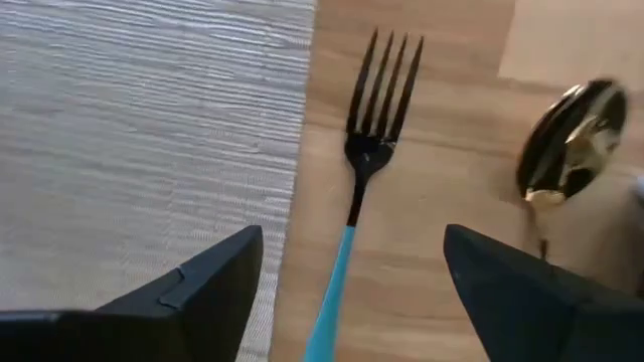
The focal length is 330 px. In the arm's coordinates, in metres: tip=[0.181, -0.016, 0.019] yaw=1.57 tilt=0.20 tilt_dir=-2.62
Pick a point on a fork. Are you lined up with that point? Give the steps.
Fork: pixel (364, 172)
Going straight down, the gripper lands at: (358, 208)
Offset right in the image ≈ 0.002 m
Offset up in the image ≈ 0.017 m
Image right, in the arm's axes = (cos(yaw), sin(yaw)) = (cos(1.57), sin(1.57)) = (0.001, 1.000)
Image up, in the arm's axes = (-sin(yaw), cos(yaw)) = (-1.000, 0.001)
Move = offset right × image right + offset up × image up = 0.002 × (0.001, 1.000) + 0.017 × (-1.000, 0.001) = (-0.017, 0.002) m
Goal = tip + move = (0.181, -0.016) + (-0.017, 0.002) = (0.164, -0.014) m
Length of the move = √((-0.017)² + 0.002²) = 0.017 m
Lined up (within 0.02 m)? 0.017 < 0.02, so yes
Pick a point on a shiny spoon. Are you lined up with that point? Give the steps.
Shiny spoon: pixel (567, 141)
Going straight down, the gripper lands at: (358, 208)
Offset right in the image ≈ 0.082 m
Offset up in the image ≈ 0.031 m
Image right, in the arm's axes = (cos(yaw), sin(yaw)) = (cos(1.57), sin(1.57)) = (0.001, 1.000)
Image up, in the arm's axes = (-sin(yaw), cos(yaw)) = (-1.000, 0.001)
Move = offset right × image right + offset up × image up = 0.082 × (0.001, 1.000) + 0.031 × (-1.000, 0.001) = (-0.031, 0.082) m
Goal = tip + move = (0.181, -0.016) + (-0.031, 0.082) = (0.150, 0.066) m
Length of the move = √((-0.031)² + 0.082²) = 0.088 m
Lined up (within 0.02 m)? 0.088 ≥ 0.02, so no
